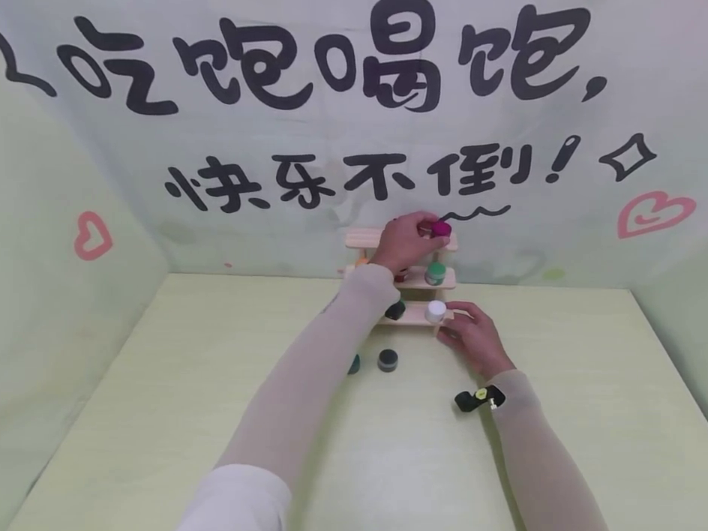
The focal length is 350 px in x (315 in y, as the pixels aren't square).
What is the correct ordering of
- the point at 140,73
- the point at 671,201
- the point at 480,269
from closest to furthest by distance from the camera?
1. the point at 140,73
2. the point at 671,201
3. the point at 480,269

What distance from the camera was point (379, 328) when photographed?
652 mm

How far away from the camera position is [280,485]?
0.987 ft

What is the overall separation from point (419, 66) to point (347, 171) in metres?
0.190

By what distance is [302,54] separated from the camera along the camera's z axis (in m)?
0.405

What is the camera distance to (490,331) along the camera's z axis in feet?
1.778

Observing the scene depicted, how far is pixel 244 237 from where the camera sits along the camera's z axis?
2.227 feet

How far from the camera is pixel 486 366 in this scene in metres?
0.514

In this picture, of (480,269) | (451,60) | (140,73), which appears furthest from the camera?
(480,269)

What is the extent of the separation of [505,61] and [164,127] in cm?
43.8

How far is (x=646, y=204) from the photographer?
0.502m

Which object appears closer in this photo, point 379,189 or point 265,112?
point 265,112

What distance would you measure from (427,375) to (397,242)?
0.263 meters

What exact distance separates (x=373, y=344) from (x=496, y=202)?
13.64 inches

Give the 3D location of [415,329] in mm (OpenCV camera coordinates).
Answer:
(115, 132, 639)

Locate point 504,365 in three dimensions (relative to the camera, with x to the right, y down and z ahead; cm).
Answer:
(22.9, 16.8, 50.5)

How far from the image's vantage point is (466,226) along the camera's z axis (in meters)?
0.615

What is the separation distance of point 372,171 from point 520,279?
1.366 ft

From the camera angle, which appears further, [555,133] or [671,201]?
[671,201]

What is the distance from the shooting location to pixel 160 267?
0.751 metres

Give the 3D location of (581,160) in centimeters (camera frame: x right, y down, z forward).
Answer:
(32.7, -16.8, 46.5)

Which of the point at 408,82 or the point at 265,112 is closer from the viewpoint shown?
the point at 408,82

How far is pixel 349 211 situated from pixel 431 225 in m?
0.145
